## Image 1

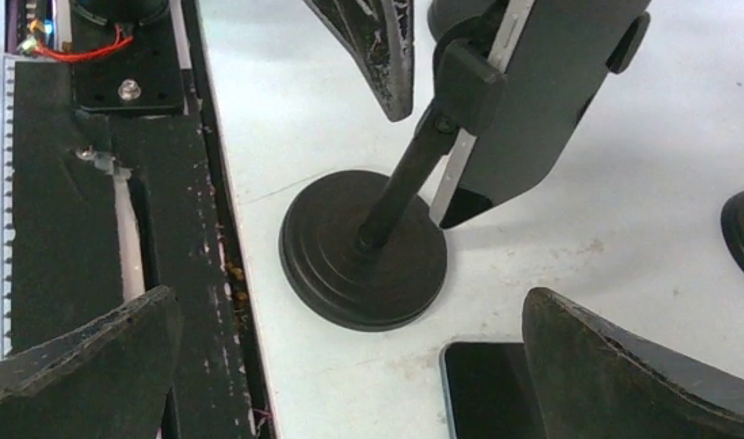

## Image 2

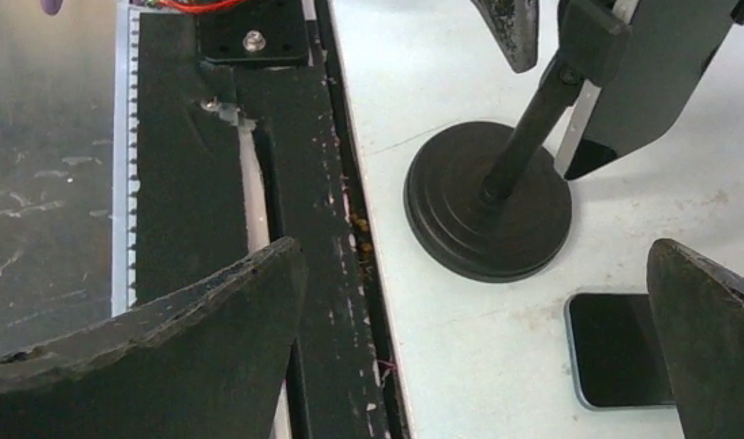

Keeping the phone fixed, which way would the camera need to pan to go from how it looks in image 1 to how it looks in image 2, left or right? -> left
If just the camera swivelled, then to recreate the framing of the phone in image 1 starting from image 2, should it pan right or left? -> right
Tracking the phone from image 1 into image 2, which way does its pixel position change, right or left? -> right
